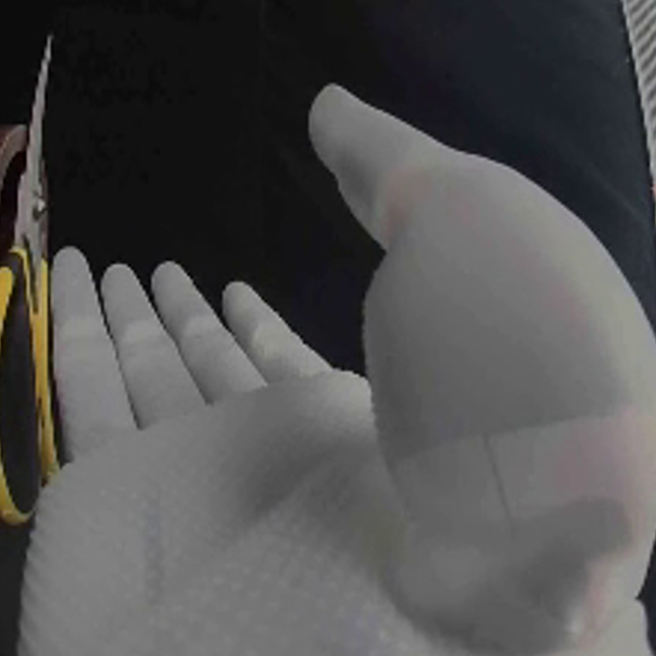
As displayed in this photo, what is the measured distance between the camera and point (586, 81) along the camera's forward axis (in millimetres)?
944

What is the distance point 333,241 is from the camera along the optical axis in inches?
24.01

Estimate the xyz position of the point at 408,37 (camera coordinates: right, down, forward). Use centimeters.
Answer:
(16.6, -48.0, 71.9)

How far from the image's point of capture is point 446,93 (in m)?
0.770

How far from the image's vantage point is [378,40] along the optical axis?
0.693m

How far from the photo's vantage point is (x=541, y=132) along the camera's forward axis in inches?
35.04

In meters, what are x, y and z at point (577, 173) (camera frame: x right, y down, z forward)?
(0.704, -0.312, 0.946)

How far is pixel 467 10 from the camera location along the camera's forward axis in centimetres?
77.8

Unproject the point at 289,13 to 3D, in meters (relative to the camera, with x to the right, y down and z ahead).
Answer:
(-0.077, -0.439, 0.607)

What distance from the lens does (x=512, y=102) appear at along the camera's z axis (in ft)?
2.779

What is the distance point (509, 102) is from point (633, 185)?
60.7 centimetres

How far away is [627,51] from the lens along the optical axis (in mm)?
1015

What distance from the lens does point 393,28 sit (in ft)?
2.309
